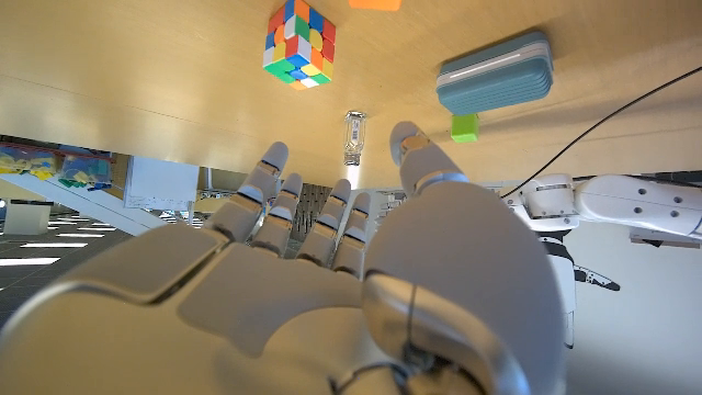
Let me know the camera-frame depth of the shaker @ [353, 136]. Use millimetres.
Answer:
499 mm
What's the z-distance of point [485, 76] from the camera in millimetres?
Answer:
292 mm
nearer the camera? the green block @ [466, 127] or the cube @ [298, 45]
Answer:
the cube
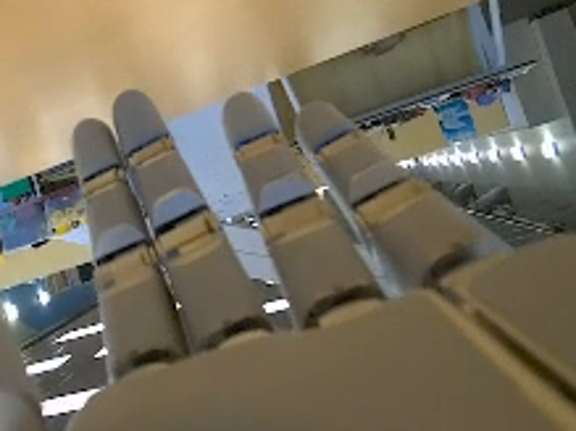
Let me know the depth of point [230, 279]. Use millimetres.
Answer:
140 mm
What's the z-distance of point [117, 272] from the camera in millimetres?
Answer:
144 mm
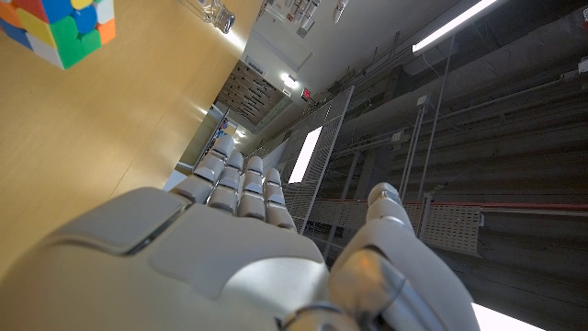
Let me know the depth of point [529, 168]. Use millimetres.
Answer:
2254 mm
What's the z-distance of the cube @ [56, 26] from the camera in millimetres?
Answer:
128 mm
